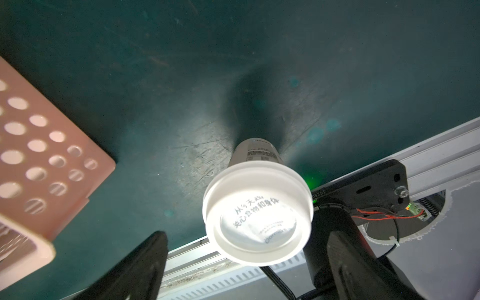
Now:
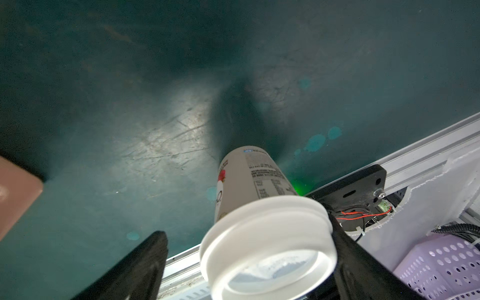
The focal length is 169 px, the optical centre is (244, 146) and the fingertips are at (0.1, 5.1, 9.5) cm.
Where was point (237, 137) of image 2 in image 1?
[244, 130]
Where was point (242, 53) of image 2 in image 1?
[239, 64]
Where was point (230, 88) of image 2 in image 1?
[232, 90]
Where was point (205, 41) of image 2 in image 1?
[211, 59]
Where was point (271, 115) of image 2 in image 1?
[269, 111]
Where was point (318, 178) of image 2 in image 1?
[326, 171]
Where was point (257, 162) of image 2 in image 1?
[256, 146]
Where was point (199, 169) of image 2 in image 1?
[215, 157]
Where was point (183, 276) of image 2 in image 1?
[209, 263]
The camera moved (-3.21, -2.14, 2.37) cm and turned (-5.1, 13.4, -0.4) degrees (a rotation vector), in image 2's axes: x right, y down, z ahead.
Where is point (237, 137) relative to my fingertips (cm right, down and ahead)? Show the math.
Match in image 1: (244, 130)
Lens distortion: small
With the camera's turn undone = (244, 130) rotated by (5.1, -13.4, 0.4) degrees = (204, 114)
Parallax in x = 204 - 237 = -33 px
Pixels from centre = 204 - 244 = -40 px
Depth = (focal length × move right - pixels from centre × move ahead) / parallax = (169 × (-3.21) - (-40) × 2.37) / (-33) = (-542.49 - (-94.8)) / (-33) = -447.69 / (-33) = 13.6 cm
Right of the camera = (x - centre x) × depth / focal length = (237 - 244) × 13.6 / 169 = -0.6 cm
Down from the camera = (y - centre y) × depth / focal length = (137 - 146) × 13.6 / 169 = -0.7 cm
From the fingertips = (right, down, depth) - fingertips = (-0.6, -0.7, 13.6) - (0.1, 5.1, 9.5) = (-0.7, -5.8, 4.1) cm
Is that point where the fingertips would close? no
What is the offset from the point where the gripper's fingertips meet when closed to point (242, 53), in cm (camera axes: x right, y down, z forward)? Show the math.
Match in image 1: (239, 64)
Lens distortion: small
With the camera's turn undone = (239, 64) rotated by (5.1, -13.4, 0.4) degrees = (198, 41)
Parallax in x = 198 - 242 = -44 px
Pixels from centre = 198 - 244 = -46 px
Depth = (focal length × move right - pixels from centre × move ahead) / parallax = (169 × (-3.21) - (-46) × 2.37) / (-44) = (-542.49 - (-109.02)) / (-44) = -433.47 / (-44) = 9.9 cm
Right of the camera ≈ -0.1 cm
Down from the camera ≈ -5.0 cm
From the fingertips = (right, down, depth) - fingertips = (-0.1, -5.0, 9.9) - (0.1, 5.1, 9.5) = (-0.2, -10.1, 0.4) cm
Is that point where the fingertips would close? no
